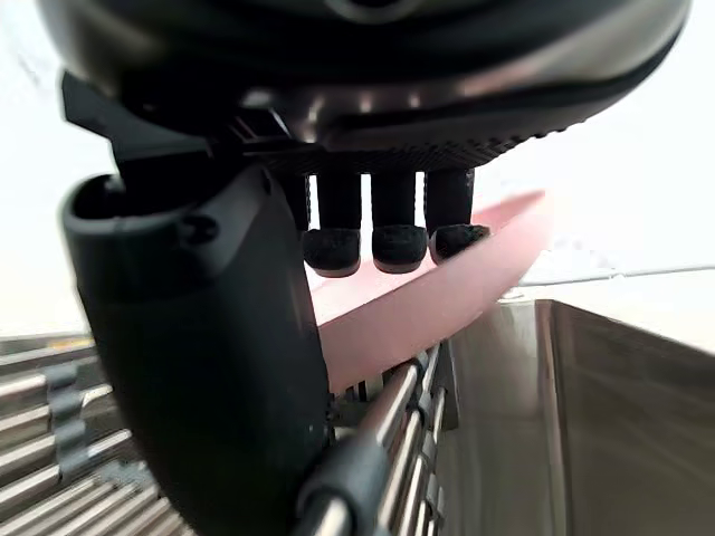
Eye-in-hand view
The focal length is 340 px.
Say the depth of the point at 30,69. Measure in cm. That's 55.7 centimeters.
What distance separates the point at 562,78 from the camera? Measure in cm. About 4.8 centimeters from the camera.
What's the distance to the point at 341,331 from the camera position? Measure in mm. 85 millimeters, roughly.
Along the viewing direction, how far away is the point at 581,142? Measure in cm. About 34.7 centimeters.
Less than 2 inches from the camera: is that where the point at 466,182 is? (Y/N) N
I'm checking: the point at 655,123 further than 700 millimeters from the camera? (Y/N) N
